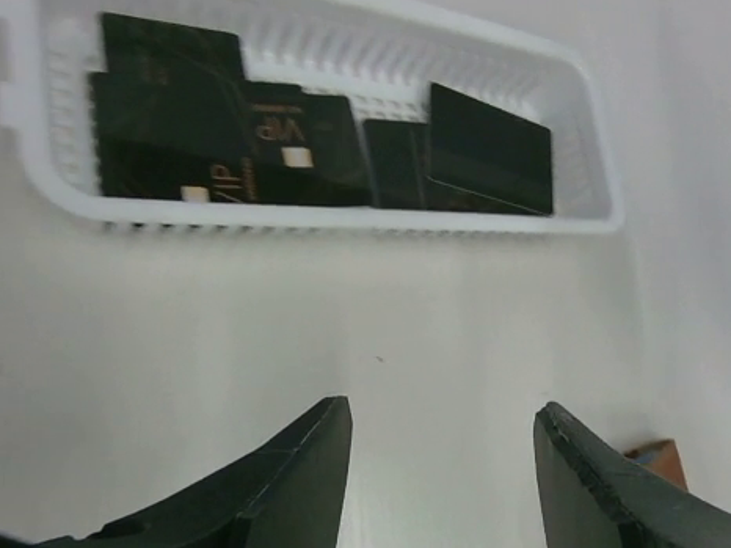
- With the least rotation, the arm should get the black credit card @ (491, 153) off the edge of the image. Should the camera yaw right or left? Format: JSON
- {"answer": "left"}
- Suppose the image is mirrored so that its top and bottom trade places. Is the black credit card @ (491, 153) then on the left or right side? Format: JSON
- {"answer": "right"}
